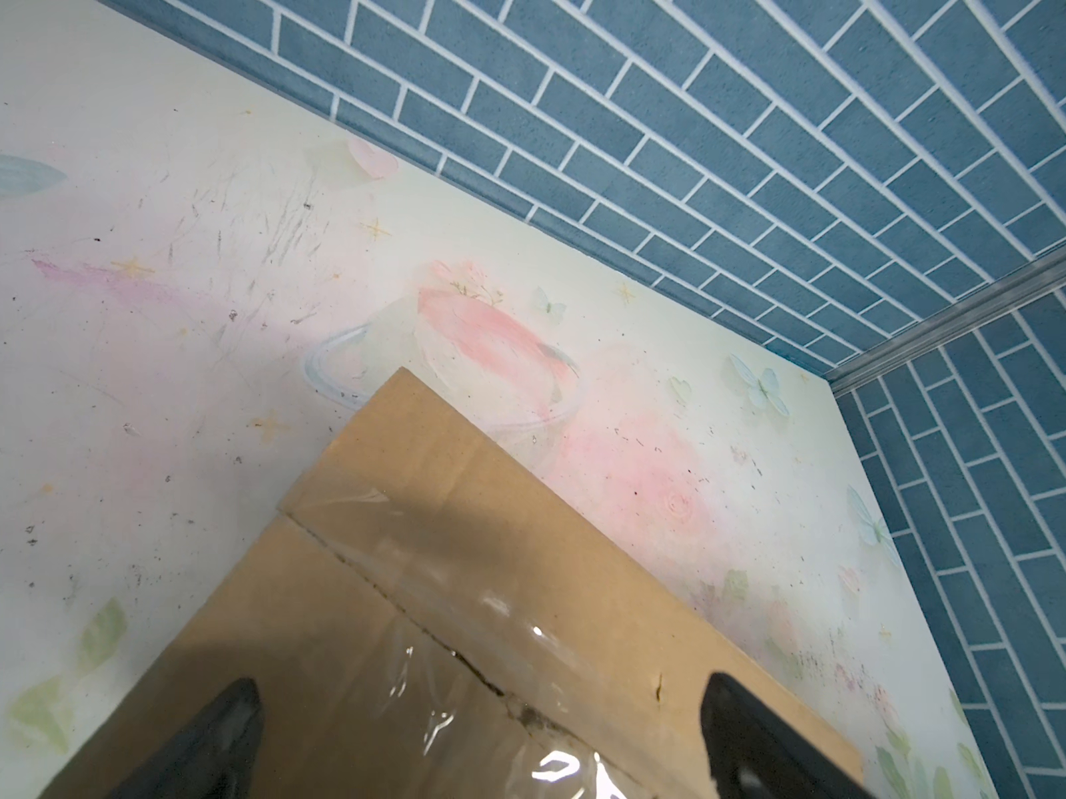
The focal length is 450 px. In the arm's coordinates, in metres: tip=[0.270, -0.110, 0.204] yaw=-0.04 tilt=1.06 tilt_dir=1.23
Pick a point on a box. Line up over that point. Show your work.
Box: pixel (439, 711)
Where the gripper would land: (438, 699)
Offset right in the picture ≈ 0.000 m
Offset up in the picture ≈ -0.002 m
Picture right, in the arm's axes = (cos(yaw), sin(yaw)) = (cos(-0.04), sin(-0.04)) = (0.999, -0.040)
Picture up, in the arm's axes = (-sin(yaw), cos(yaw)) = (0.040, 0.999)
Move = offset right × picture right + offset up × picture up = 0.000 × (0.999, -0.040) + (-0.002) × (0.040, 0.999) = (0.000, -0.002) m
Target = tip + move = (0.270, -0.110) + (0.000, -0.002) = (0.270, -0.112) m
Distance to move = √(0.000² + (-0.002)²) = 0.002 m
Lined up already (within 0.02 m)? 0.002 < 0.02, so yes
